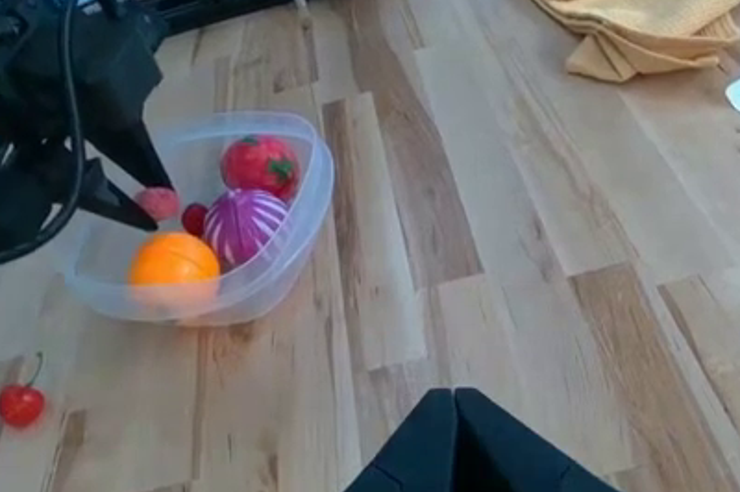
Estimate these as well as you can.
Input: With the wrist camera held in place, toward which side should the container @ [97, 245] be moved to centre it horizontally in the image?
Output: right
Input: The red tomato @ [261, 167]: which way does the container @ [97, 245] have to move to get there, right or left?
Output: right
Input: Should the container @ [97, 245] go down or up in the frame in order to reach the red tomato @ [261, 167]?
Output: up
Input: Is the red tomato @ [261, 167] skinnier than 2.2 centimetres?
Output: Nope
